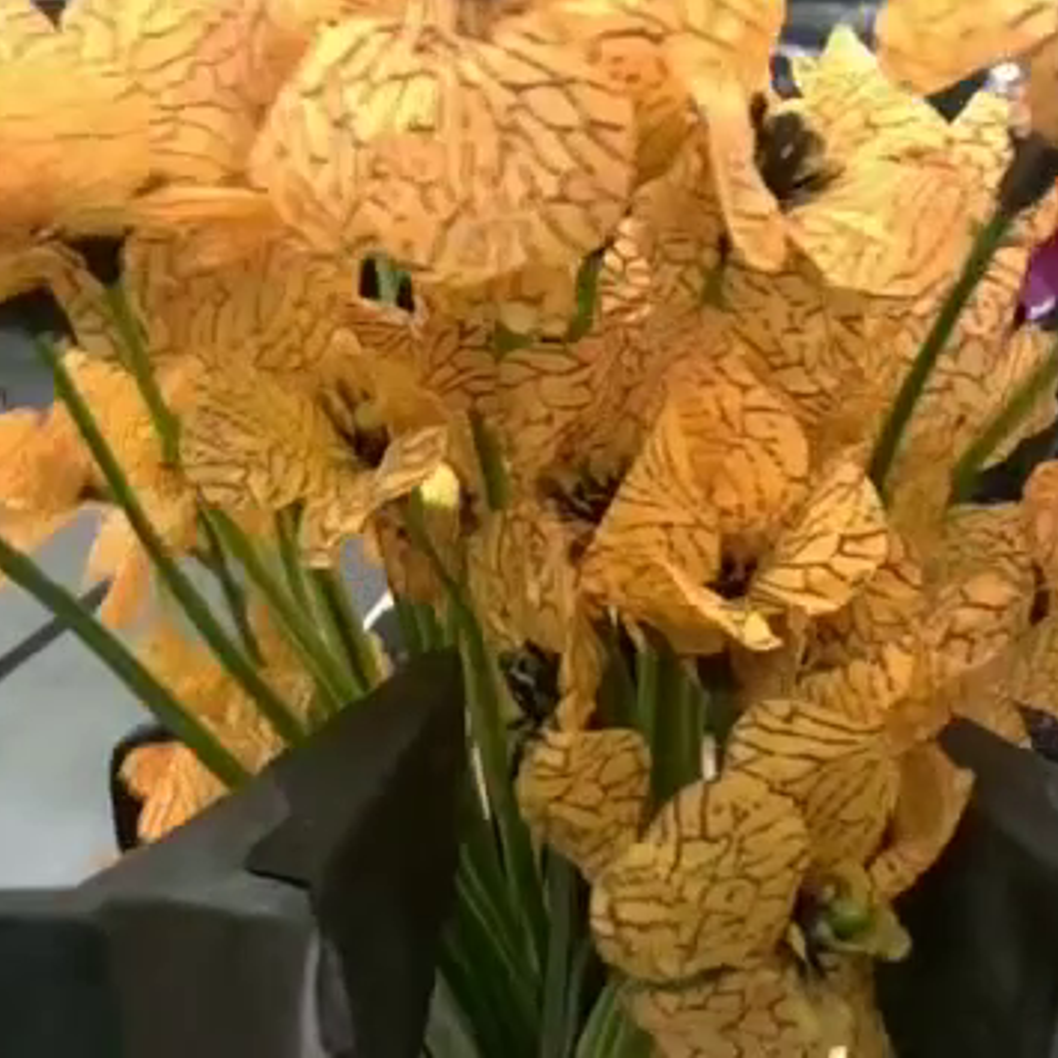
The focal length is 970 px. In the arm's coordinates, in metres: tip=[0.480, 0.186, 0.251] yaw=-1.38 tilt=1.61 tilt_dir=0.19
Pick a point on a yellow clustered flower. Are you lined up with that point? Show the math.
Yellow clustered flower: at (442, 210)
Spot straight below the gripper: (629, 698)
Offset right in the image ≈ -0.018 m
Offset up in the image ≈ -0.018 m, ignoring height (the point only appears above the landing spot because of the viewpoint)
Image right, in the arm's axes = (cos(yaw), sin(yaw)) = (cos(-1.38), sin(-1.38)) = (0.190, -0.982)
Image up, in the arm's axes = (-sin(yaw), cos(yaw)) = (0.982, 0.190)
Move = offset right × image right + offset up × image up = -0.018 × (0.190, -0.982) + (-0.018) × (0.982, 0.190) = (-0.021, 0.014) m
New position = tip + move = (0.480, 0.186) + (-0.021, 0.014) = (0.459, 0.200) m
Distance to move = √((-0.021)² + 0.014²) = 0.025 m
Lined up (within 0.02 m)? 0.025 ≥ 0.02, so no
